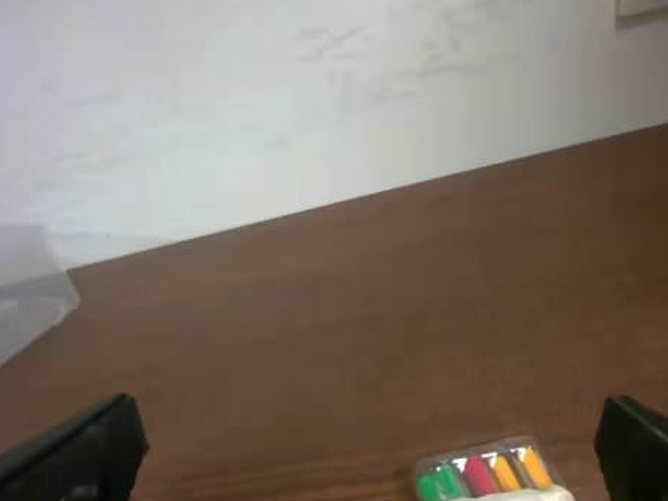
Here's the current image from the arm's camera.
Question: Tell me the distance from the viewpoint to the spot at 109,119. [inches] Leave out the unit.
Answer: 23.0

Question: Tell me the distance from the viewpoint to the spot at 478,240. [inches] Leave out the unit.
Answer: 18.4

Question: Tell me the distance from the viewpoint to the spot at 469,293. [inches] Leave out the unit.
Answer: 15.7

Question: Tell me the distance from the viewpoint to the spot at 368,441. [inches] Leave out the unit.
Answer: 11.7

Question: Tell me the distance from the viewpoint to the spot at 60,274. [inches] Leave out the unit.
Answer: 26.7

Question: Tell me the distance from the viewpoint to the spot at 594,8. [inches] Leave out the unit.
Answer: 20.5

